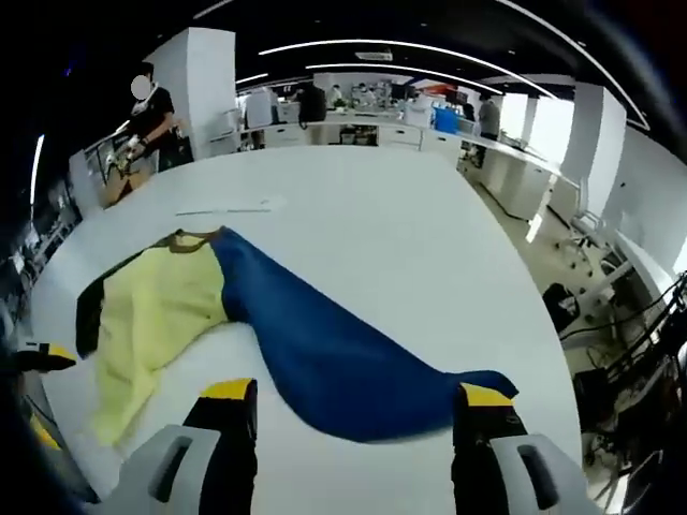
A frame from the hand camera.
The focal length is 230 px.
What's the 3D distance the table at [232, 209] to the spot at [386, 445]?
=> The real-world distance between the table at [232, 209] and the spot at [386, 445] is approximately 0.48 meters.
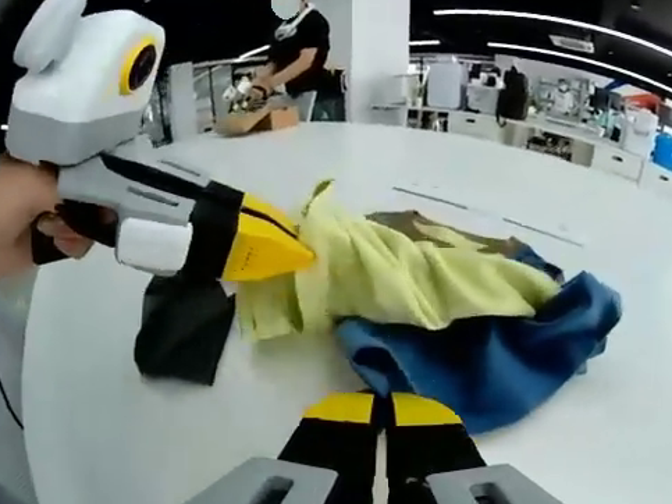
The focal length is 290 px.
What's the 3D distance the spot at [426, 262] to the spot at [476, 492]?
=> The real-world distance between the spot at [426, 262] and the spot at [476, 492] is approximately 0.14 meters.
